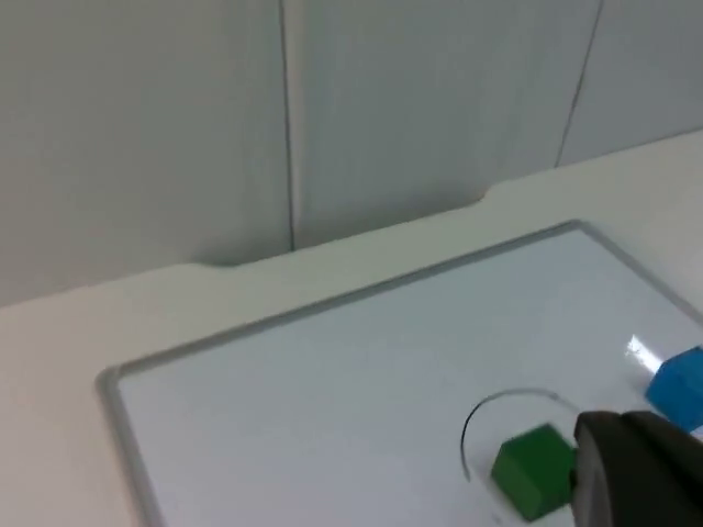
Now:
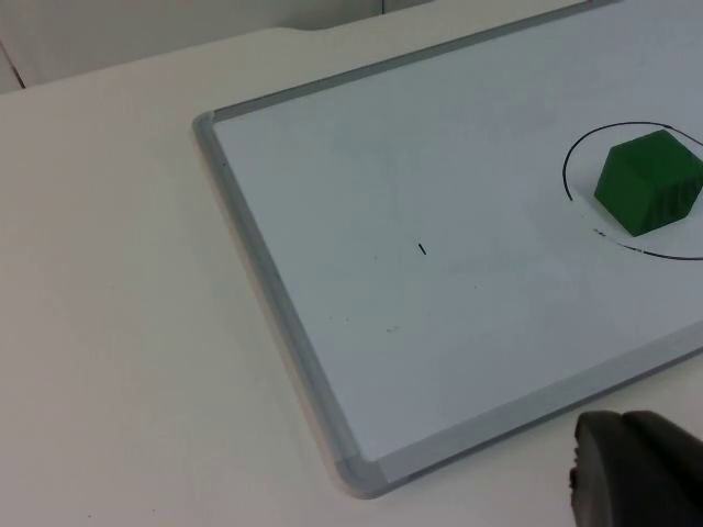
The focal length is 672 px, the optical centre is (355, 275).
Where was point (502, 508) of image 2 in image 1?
out of view
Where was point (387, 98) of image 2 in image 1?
[295, 352]
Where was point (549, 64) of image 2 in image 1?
[447, 318]
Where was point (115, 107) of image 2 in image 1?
[16, 355]
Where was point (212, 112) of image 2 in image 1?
[118, 367]
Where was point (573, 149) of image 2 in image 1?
[470, 419]
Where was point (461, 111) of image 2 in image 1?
[367, 370]
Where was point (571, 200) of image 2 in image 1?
[469, 481]
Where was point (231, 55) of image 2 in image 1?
[142, 293]
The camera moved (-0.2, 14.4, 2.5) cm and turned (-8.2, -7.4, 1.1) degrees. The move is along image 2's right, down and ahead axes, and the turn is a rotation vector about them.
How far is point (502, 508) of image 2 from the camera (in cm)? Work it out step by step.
Match in image 1: out of view, so can't triangulate
Depth ≈ 37.8 cm
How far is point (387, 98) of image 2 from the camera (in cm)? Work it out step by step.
Match in image 1: (295, 352)
Lens distortion: small
With the camera's turn undone = (295, 352) rotated by (8.2, 7.4, -1.1) degrees = (383, 256)
Shift in y = 256 − 98 = 158 px
Pixels from centre = 256 − 275 = -19 px
Depth = (focal length × move down − pixels from centre × move ahead) ÷ shift = (672 × 14.4 − (-19) × 2.5) ÷ 158 = (9676.8 − (-47.5)) ÷ 158 = 9724.3 ÷ 158 = 61.5 cm
